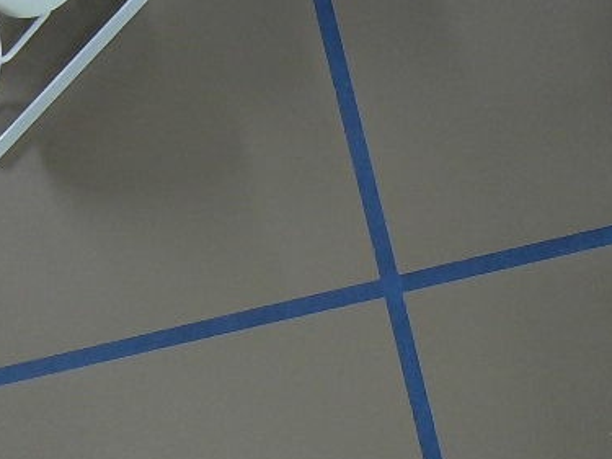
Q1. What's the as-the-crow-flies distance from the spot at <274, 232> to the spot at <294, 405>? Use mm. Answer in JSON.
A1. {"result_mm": 94}

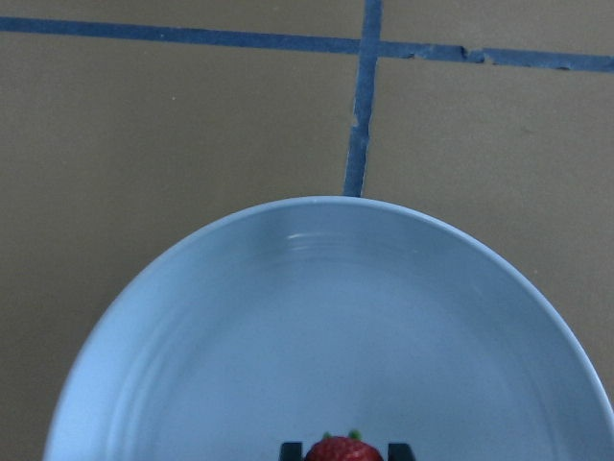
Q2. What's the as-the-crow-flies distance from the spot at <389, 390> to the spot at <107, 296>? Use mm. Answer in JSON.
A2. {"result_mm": 135}

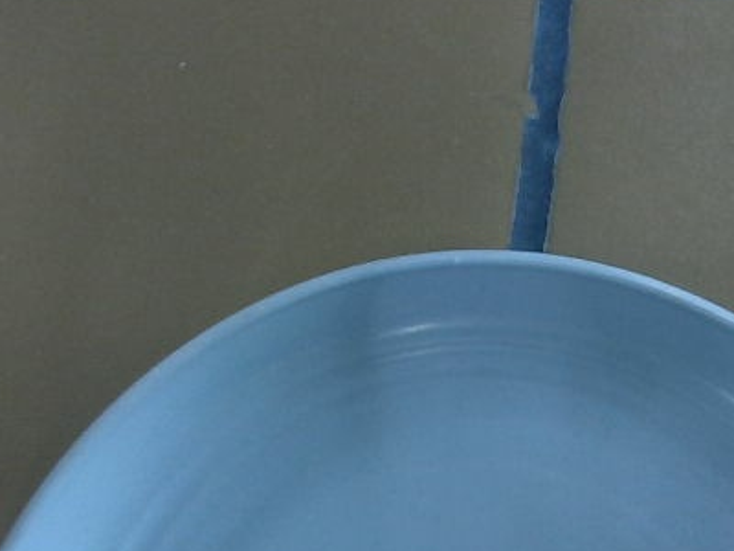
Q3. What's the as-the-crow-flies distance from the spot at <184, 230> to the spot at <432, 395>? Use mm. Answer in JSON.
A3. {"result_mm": 79}

